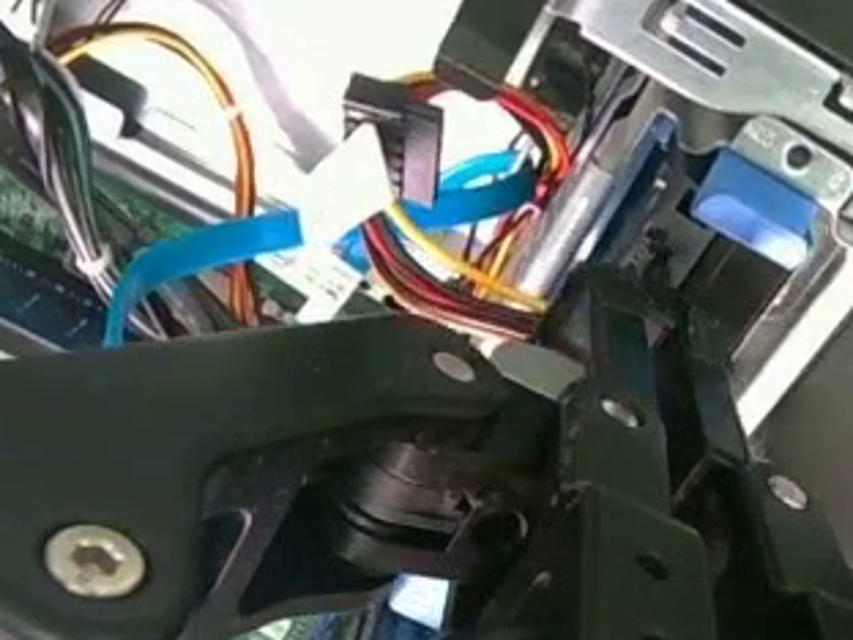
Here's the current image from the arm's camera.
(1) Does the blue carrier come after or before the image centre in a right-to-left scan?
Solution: before
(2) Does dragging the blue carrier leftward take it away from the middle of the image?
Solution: no
